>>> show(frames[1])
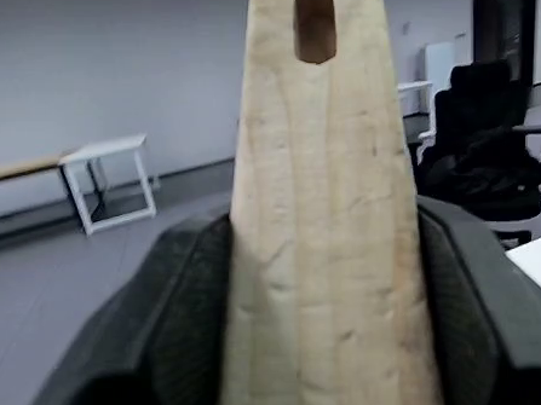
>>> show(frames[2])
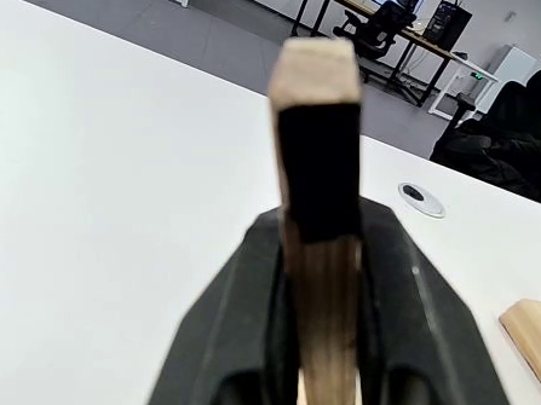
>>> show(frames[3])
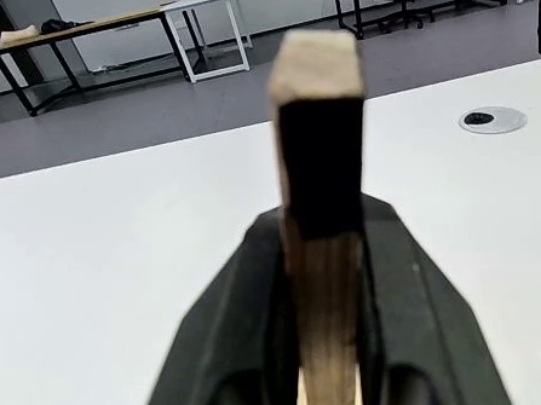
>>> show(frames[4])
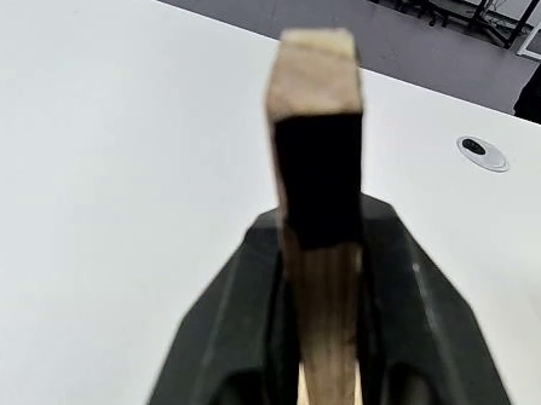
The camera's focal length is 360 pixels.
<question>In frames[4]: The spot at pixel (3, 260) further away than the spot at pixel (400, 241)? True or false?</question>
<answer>True.</answer>
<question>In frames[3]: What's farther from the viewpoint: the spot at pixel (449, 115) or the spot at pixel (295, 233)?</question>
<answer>The spot at pixel (449, 115).</answer>
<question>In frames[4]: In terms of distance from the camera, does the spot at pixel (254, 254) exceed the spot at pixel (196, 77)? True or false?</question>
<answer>False.</answer>
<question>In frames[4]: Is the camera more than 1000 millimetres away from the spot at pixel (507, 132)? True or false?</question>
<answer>False.</answer>
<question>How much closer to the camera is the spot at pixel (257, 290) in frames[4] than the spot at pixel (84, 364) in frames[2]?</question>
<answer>111 millimetres.</answer>
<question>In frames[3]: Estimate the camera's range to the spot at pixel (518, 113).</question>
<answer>312 millimetres.</answer>
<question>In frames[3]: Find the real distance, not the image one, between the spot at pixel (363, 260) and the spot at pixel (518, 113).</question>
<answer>333 millimetres.</answer>
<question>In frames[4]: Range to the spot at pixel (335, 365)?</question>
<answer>78 millimetres.</answer>
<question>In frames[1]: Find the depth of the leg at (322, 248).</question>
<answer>75 millimetres.</answer>
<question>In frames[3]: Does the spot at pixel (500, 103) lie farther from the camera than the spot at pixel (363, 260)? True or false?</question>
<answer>True.</answer>
